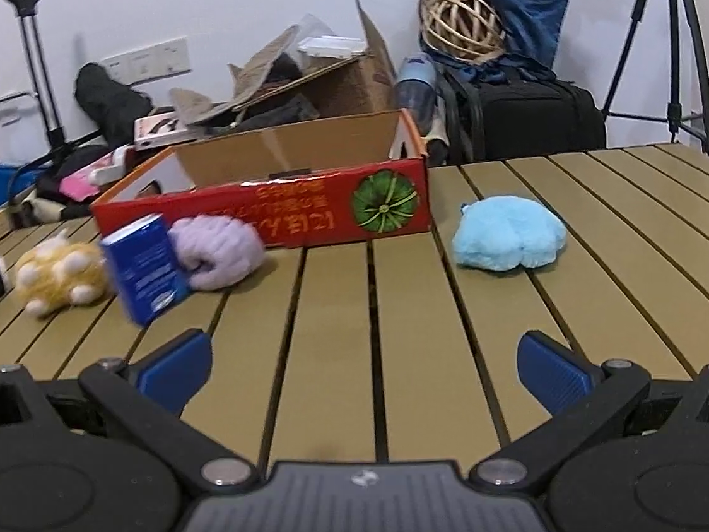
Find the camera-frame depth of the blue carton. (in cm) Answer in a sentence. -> The camera is 33.7 centimeters from the blue carton.
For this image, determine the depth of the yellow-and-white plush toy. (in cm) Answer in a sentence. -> Its depth is about 35.7 centimeters.
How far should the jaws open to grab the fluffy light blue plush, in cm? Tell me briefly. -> Around 8.3 centimeters across.
